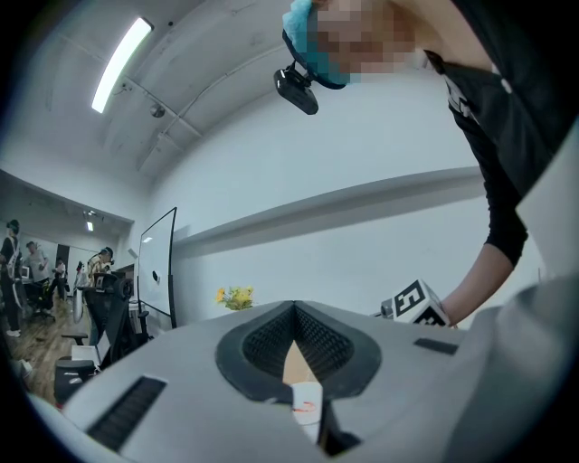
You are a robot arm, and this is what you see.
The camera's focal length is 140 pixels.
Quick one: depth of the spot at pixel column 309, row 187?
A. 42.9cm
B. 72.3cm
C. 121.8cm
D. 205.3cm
B
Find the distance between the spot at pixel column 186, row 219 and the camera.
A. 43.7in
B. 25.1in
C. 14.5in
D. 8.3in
A
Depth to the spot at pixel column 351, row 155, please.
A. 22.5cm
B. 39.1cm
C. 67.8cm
C
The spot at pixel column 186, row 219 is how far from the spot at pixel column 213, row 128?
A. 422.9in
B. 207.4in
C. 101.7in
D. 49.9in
D
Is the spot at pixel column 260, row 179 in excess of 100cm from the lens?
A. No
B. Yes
A
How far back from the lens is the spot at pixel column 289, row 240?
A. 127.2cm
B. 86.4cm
B
